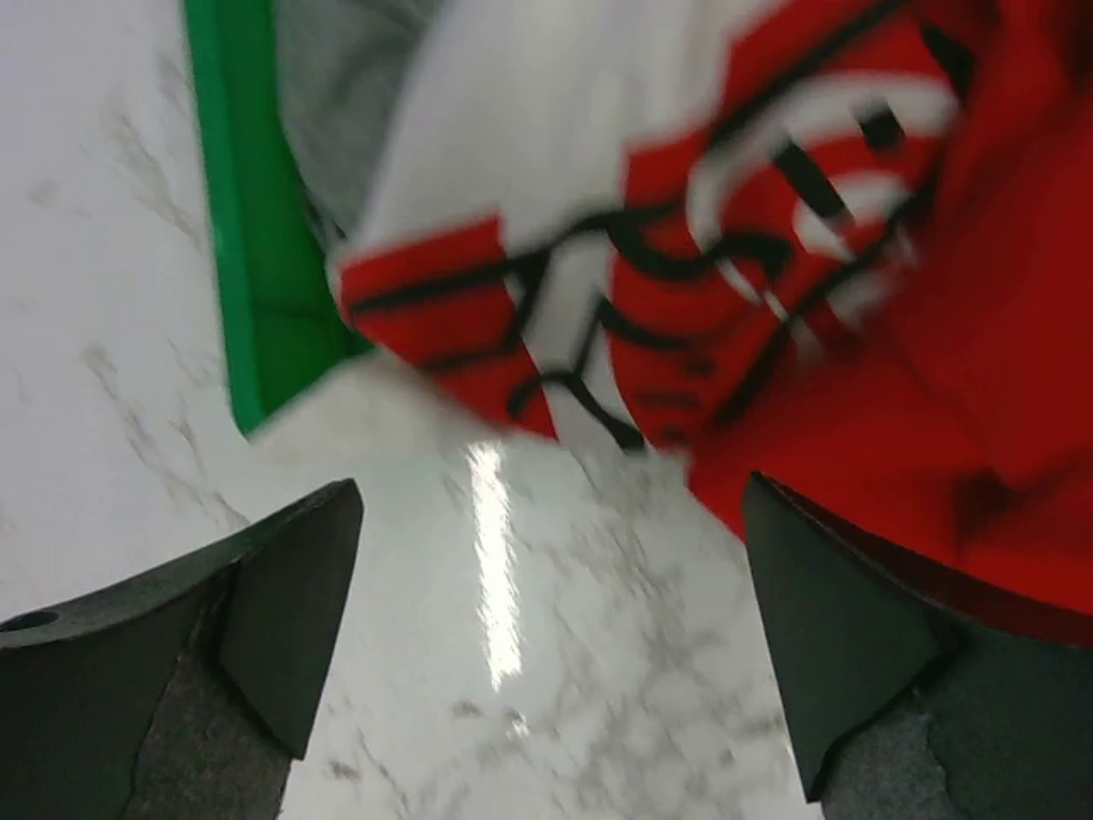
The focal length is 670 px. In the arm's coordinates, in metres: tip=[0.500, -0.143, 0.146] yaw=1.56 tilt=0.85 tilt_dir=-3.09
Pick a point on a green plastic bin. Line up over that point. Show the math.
Green plastic bin: at (286, 337)
Where the gripper would land: (572, 447)
Offset right in the picture: about -0.099 m
Offset up in the picture: about 0.042 m
Picture right, in the arm's axes = (cos(yaw), sin(yaw)) = (cos(1.56), sin(1.56)) = (0.011, 1.000)
Picture up, in the arm's axes = (-sin(yaw), cos(yaw)) = (-1.000, 0.011)
Move = offset right * picture right + offset up * picture up = -0.099 * (0.011, 1.000) + 0.042 * (-1.000, 0.011) = (-0.043, -0.099) m
New position = tip + move = (0.500, -0.143) + (-0.043, -0.099) = (0.457, -0.242) m
Length of the move = sqrt((-0.043)^2 + (-0.099)^2) = 0.108 m
Lined up to begin with (within 0.02 m)? 0.108 >= 0.02, so no
